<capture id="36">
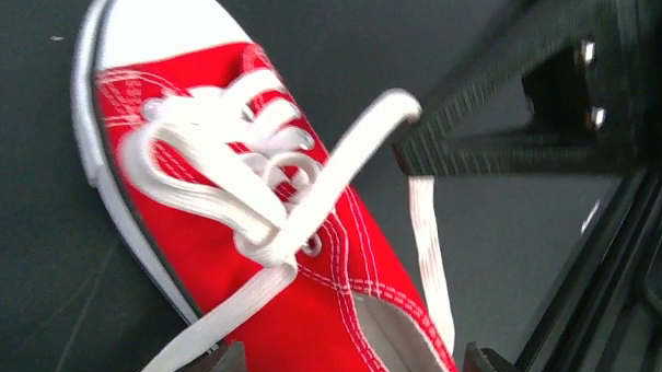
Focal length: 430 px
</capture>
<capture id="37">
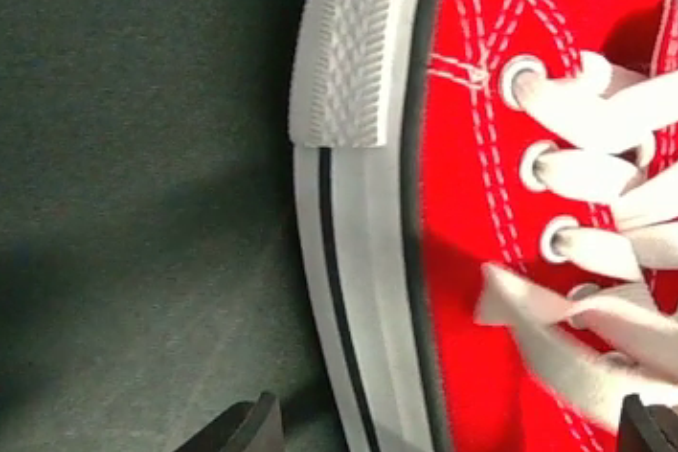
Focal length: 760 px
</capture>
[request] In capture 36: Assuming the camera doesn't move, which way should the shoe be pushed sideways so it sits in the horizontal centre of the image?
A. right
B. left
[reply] A
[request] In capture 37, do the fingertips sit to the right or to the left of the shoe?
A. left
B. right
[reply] A
